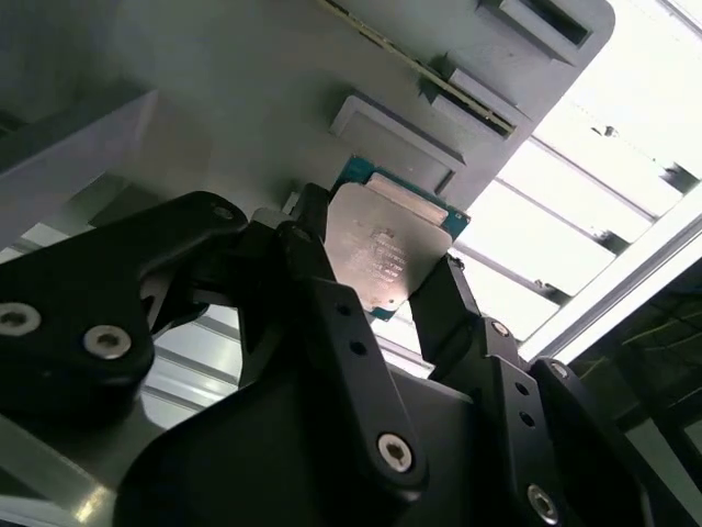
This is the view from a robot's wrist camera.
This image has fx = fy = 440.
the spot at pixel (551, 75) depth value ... 17cm
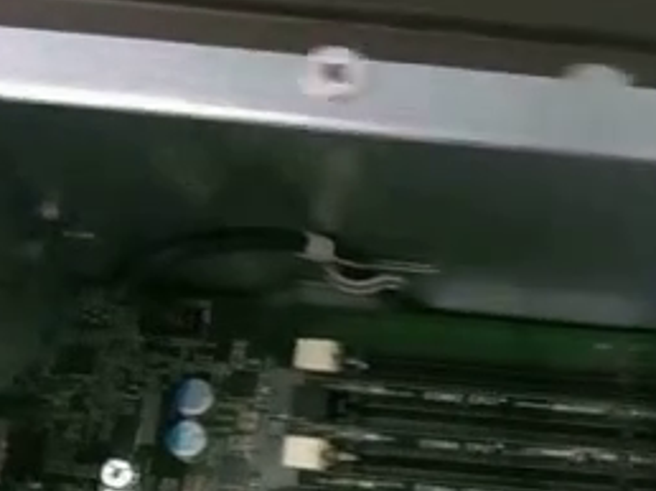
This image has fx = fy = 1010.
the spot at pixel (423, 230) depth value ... 18cm
